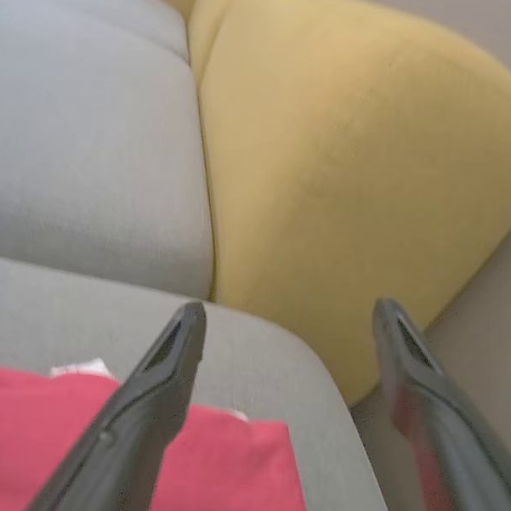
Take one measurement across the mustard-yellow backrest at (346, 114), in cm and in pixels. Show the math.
Physical size ≈ 39.5 cm
Opposite edges: (213, 290), (419, 19)
Apparent size = √((419 - 213)² + (290 - 19)²) = 340 px
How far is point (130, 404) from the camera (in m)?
0.076
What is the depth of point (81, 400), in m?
0.193
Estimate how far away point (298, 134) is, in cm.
46.2
